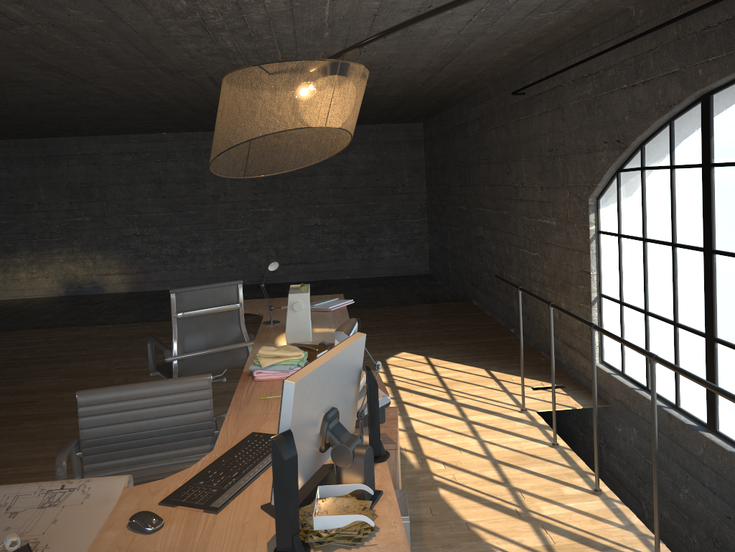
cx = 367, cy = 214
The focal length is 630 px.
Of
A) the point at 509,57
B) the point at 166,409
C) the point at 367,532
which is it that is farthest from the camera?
the point at 509,57

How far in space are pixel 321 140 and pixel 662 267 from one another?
62.3 ft

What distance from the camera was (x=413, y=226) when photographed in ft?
35.7

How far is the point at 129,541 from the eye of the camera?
1532 millimetres

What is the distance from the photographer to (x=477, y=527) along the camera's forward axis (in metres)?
2.85

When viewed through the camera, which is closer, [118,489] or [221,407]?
[118,489]

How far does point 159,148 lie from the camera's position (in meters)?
10.5

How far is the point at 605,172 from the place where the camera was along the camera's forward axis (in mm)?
4147

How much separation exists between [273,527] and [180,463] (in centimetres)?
103

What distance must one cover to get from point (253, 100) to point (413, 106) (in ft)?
22.8

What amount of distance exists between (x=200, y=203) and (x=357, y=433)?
29.3 feet

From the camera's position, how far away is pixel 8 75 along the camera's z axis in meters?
4.89

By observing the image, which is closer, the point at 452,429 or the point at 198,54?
the point at 452,429

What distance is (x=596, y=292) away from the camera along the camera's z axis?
14.6 feet

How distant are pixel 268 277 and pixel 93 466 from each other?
27.5ft

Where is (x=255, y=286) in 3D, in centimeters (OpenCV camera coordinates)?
(-186, 119, 1049)

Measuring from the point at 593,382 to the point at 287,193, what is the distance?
8086mm

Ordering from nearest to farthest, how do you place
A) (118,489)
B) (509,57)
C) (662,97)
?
(118,489)
(662,97)
(509,57)

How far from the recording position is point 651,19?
11.5ft

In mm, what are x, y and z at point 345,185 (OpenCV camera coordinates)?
(-372, -496, 10755)

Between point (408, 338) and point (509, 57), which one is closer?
point (509, 57)

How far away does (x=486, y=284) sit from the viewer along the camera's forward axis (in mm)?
7249

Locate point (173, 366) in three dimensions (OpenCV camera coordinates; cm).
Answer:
(-110, 86, 359)
